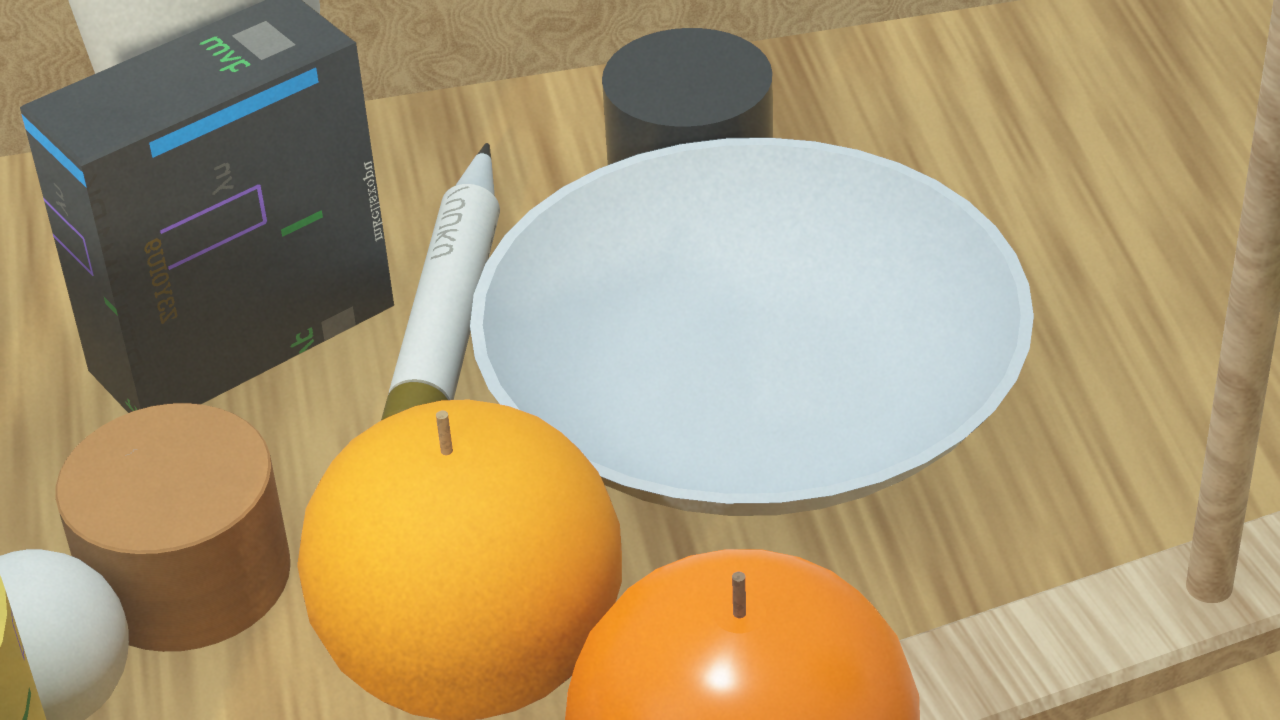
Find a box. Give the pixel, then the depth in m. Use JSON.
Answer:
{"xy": [214, 204], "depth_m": 0.580}

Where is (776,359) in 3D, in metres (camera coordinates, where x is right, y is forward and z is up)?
(0.034, 0.609, 0.000)

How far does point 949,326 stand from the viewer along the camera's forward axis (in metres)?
0.60

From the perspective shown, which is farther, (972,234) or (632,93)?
(632,93)

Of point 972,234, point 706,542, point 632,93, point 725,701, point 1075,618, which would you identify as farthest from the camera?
point 632,93

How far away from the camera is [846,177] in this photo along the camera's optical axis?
0.63 meters

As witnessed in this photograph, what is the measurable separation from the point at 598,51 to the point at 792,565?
604 mm

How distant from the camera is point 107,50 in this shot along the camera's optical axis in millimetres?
623

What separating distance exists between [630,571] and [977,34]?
23.4 centimetres

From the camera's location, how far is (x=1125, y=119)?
2.242 feet

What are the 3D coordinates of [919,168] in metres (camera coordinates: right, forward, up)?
(0.076, 0.671, 0.052)

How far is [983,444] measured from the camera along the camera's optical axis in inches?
23.17

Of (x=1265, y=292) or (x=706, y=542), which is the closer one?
(x=1265, y=292)

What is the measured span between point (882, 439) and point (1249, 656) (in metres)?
0.10

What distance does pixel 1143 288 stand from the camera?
0.63 metres

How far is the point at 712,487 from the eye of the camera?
57.5 cm

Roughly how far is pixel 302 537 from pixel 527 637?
0.177 ft

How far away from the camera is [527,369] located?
59.2 cm

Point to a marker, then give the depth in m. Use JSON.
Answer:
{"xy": [447, 291], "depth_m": 0.616}
